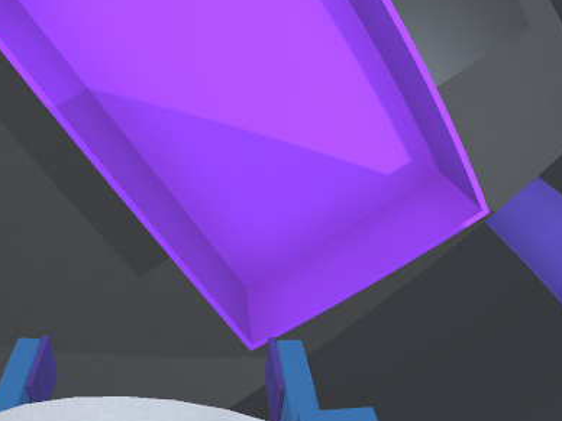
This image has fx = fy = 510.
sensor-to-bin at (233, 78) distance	13.5 in
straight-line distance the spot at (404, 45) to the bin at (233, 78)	4.8 in
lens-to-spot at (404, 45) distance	11.0 in
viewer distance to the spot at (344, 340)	59.7 in
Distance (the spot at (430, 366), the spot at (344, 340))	14.0 in
